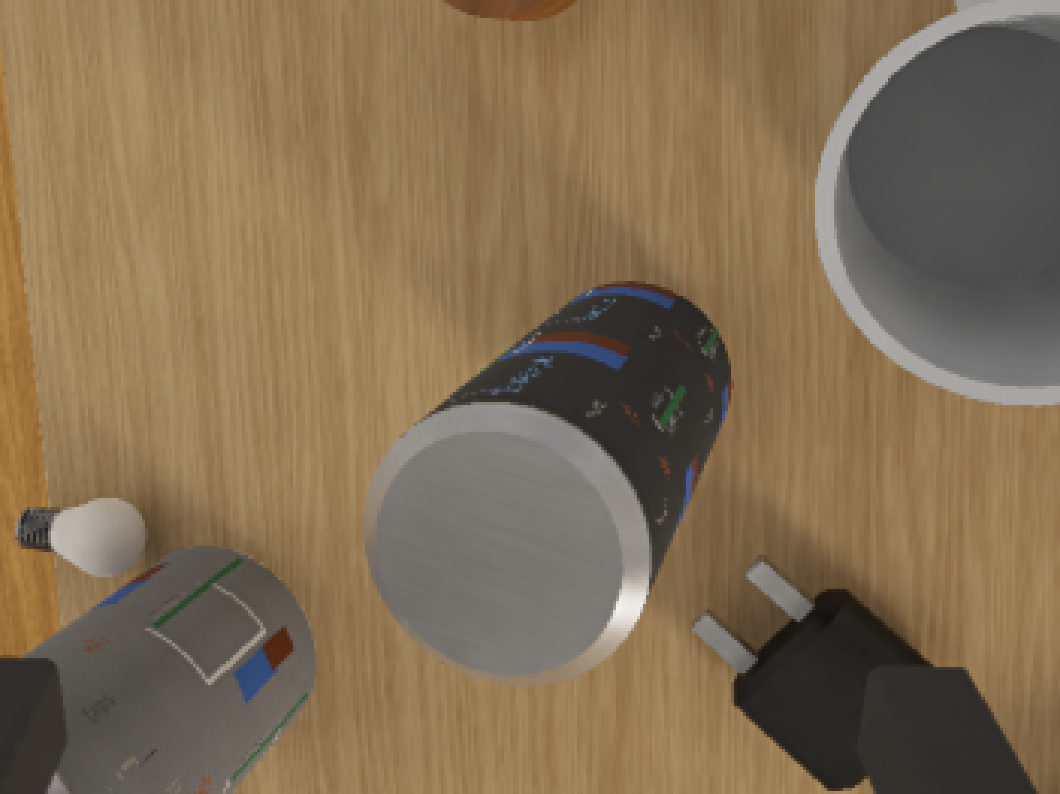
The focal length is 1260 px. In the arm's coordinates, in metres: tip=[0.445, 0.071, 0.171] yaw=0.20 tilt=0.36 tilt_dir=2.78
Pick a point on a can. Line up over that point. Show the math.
Can: at (551, 487)
Going straight down, the gripper lands at: (716, 308)
Offset right in the image ≈ -0.011 m
Offset up in the image ≈ -0.006 m
Image right, in the arm's axes = (cos(yaw), sin(yaw)) = (cos(0.20), sin(0.20)) = (0.980, 0.199)
Image up, in the arm's axes = (-sin(yaw), cos(yaw)) = (-0.199, 0.980)
Move = offset right · image right + offset up · image up = -0.011 · (0.980, 0.199) + (-0.006) · (-0.199, 0.980) = (-0.010, -0.008) m
Target = tip + move = (0.445, 0.071) + (-0.010, -0.008) = (0.435, 0.063) m
Distance to move = √((-0.010)² + (-0.008)²) = 0.013 m
Already lined up (within 0.02 m)? 0.013 < 0.02, so yes
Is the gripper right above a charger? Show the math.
Charger: at (810, 671)
Going straight down, the gripper lands at: (716, 308)
Offset right in the image ≈ 0.030 m
Offset up in the image ≈ -0.089 m
Image right, in the arm's axes = (cos(yaw), sin(yaw)) = (cos(0.20), sin(0.20)) = (0.980, 0.199)
Image up, in the arm's axes = (-sin(yaw), cos(yaw)) = (-0.199, 0.980)
Move = offset right · image right + offset up · image up = 0.030 · (0.980, 0.199) + (-0.089) · (-0.199, 0.980) = (0.047, -0.081) m
Target = tip + move = (0.445, 0.071) + (0.047, -0.081) = (0.492, -0.010) m
Distance to move = √(0.047² + (-0.081)²) = 0.094 m
Lined up (within 0.02 m)? 0.094 ≥ 0.02, so no
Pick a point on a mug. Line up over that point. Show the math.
Mug: at (1025, 170)
Going straight down, the gripper lands at: (716, 308)
Offset right in the image ≈ 0.071 m
Offset up in the image ≈ 0.040 m
Image right, in the arm's axes = (cos(yaw), sin(yaw)) = (cos(0.20), sin(0.20)) = (0.980, 0.199)
Image up, in the arm's axes = (-sin(yaw), cos(yaw)) = (-0.199, 0.980)
Move = offset right · image right + offset up · image up = 0.071 · (0.980, 0.199) + 0.040 · (-0.199, 0.980) = (0.062, 0.053) m
Target = tip + move = (0.445, 0.071) + (0.062, 0.053) = (0.507, 0.124) m
Distance to move = √(0.062² + 0.053²) = 0.082 m
Already lined up (within 0.02 m)? 0.082 ≥ 0.02, so no
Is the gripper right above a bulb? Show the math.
Bulb: at (86, 535)
Going straight down, the gripper lands at: (716, 308)
Offset right in the image ≈ -0.184 m
Offset up in the image ≈ -0.078 m
Image right, in the arm's axes = (cos(yaw), sin(yaw)) = (cos(0.20), sin(0.20)) = (0.980, 0.199)
Image up, in the arm's axes = (-sin(yaw), cos(yaw)) = (-0.199, 0.980)
Move = offset right · image right + offset up · image up = -0.184 · (0.980, 0.199) + (-0.078) · (-0.199, 0.980) = (-0.165, -0.113) m
Target = tip + move = (0.445, 0.071) + (-0.165, -0.113) = (0.280, -0.042) m
Distance to move = √((-0.165)² + (-0.113)²) = 0.200 m
Lined up (within 0.02 m)? 0.200 ≥ 0.02, so no
